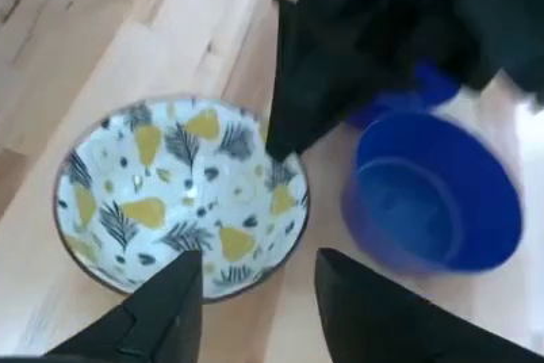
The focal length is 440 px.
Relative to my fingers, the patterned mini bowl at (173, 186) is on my left.
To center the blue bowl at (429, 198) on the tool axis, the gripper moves 15 cm to the right and 6 cm down.
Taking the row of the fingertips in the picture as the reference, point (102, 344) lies below it.
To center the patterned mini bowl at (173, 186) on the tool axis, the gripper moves 4 cm to the left and 3 cm down.
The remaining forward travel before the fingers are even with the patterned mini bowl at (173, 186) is 15 cm.
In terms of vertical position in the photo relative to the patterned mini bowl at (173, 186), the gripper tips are further down.
